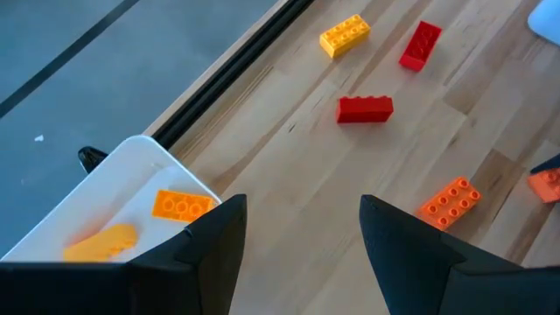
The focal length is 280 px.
(1) Suppose the image is mirrored across its vertical midline. Is the orange block seen at (458, 198) then right or left of centre?
[a] left
[b] right
Solution: a
(2) Swiping on a touchscreen showing this image from the orange block seen at (458, 198) straight over to the long red block seen at (360, 109), would the swipe go right or left?
[a] left
[b] right
Solution: a
(3) If this image were split down the middle into two tiles, which tile would lack the orange brick seen at (543, 180), left or right?
[a] right
[b] left
Solution: b
(4) Wiping the photo from its left edge toward its right edge, which gets reached sooner, the small yellow block seen at (348, 33) or the orange brick seen at (543, 180)?
[a] the orange brick
[b] the small yellow block
Solution: b
